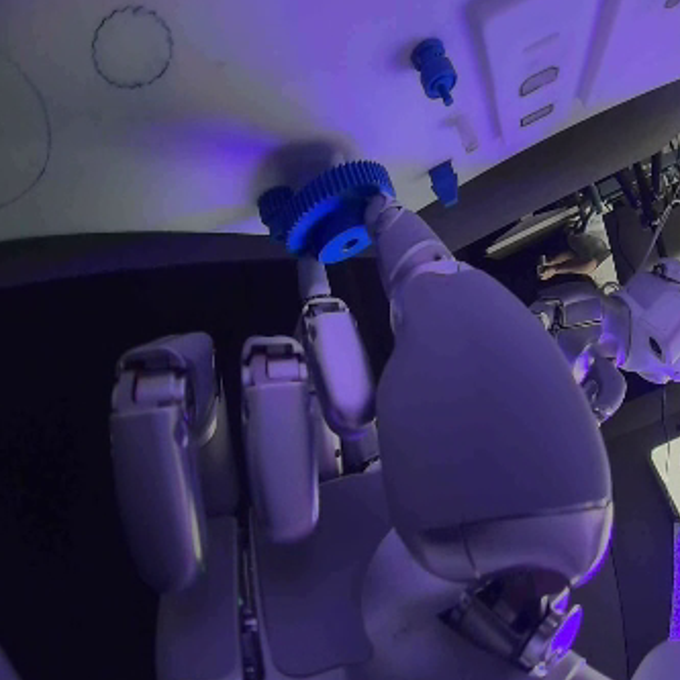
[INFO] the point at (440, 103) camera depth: 11 centimetres
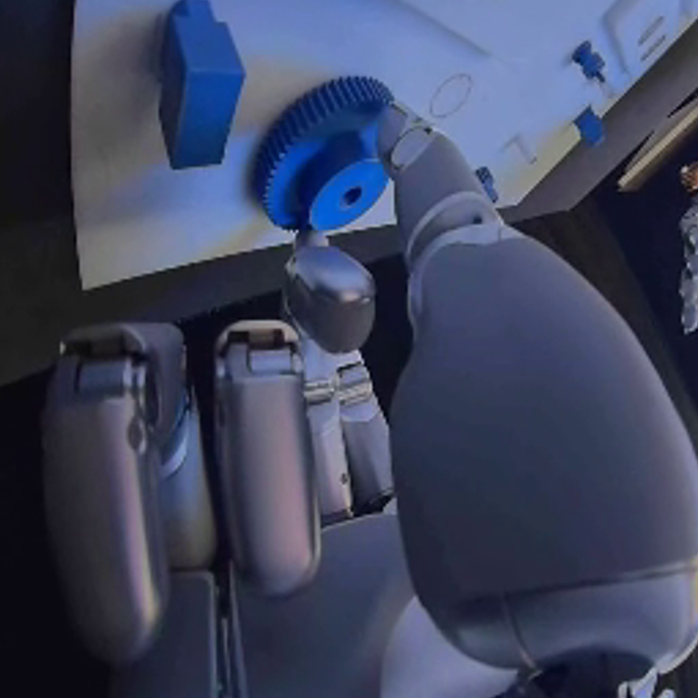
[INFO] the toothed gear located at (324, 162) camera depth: 12 centimetres
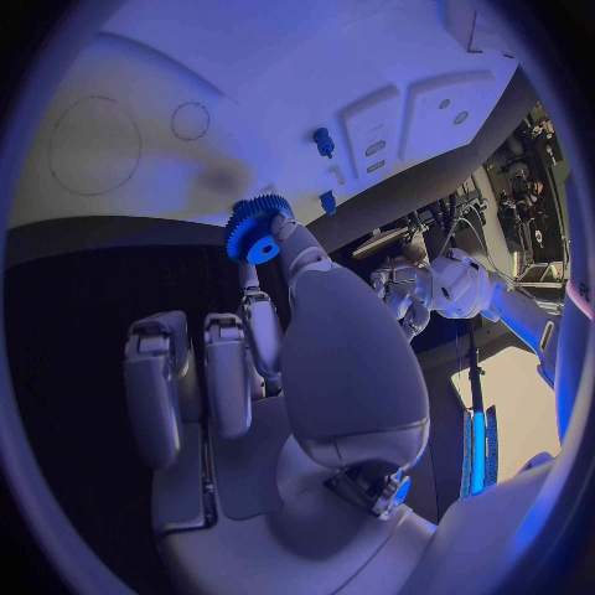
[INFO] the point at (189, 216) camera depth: 14 centimetres
